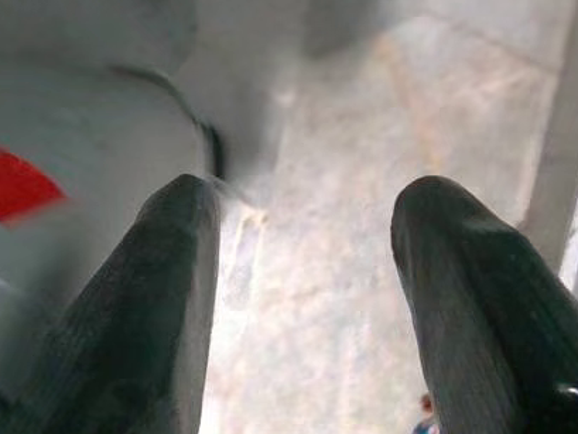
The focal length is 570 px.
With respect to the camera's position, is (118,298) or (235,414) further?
(235,414)

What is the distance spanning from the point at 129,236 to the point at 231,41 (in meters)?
0.586

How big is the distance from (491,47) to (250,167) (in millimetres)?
306

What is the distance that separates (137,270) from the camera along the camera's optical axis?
6.7 cm

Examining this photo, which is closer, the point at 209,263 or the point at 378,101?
the point at 209,263

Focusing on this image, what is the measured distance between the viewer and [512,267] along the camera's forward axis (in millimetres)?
69

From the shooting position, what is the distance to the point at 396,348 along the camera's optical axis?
2.272 feet

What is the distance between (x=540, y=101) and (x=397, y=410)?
396 mm

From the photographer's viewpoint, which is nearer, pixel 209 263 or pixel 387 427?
pixel 209 263

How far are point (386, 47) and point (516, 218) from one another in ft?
0.824

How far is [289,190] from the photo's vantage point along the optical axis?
25.80 inches

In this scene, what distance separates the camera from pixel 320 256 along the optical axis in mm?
669

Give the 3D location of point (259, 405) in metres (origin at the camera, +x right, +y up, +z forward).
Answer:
(-0.036, -0.217, 0.687)

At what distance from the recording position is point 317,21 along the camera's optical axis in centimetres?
63.1

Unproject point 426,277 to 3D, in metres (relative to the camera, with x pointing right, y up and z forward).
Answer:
(0.020, -0.009, 0.086)

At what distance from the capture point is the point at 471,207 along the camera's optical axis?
0.086 metres

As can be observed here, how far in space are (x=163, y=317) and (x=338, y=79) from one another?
23.97 inches

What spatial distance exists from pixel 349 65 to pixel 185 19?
0.623 ft

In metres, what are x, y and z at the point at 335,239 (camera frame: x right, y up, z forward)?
(0.052, -0.024, 0.669)

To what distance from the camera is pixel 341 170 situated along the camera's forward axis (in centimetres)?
66.0

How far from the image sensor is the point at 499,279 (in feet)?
0.223
